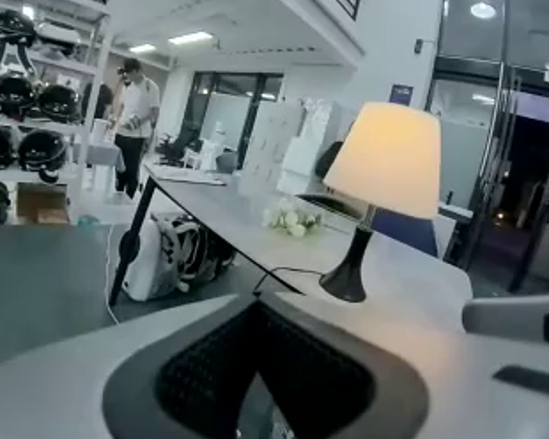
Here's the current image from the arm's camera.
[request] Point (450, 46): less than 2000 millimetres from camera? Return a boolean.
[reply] False
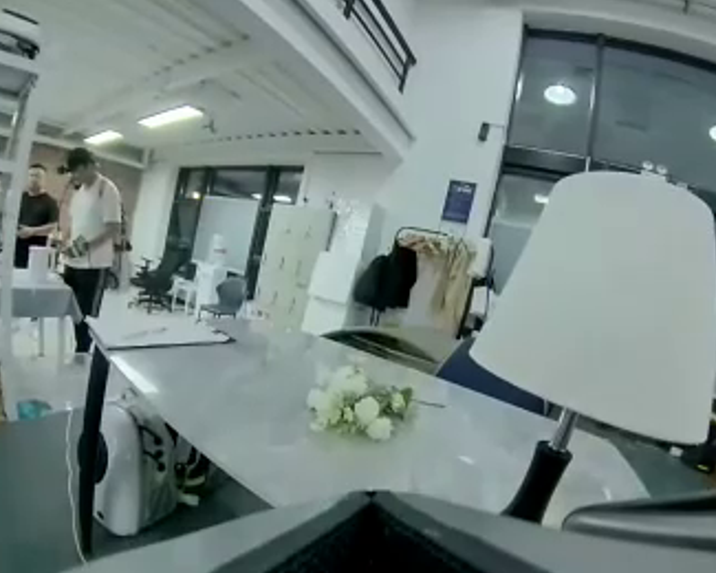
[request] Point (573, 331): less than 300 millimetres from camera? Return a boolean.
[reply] True
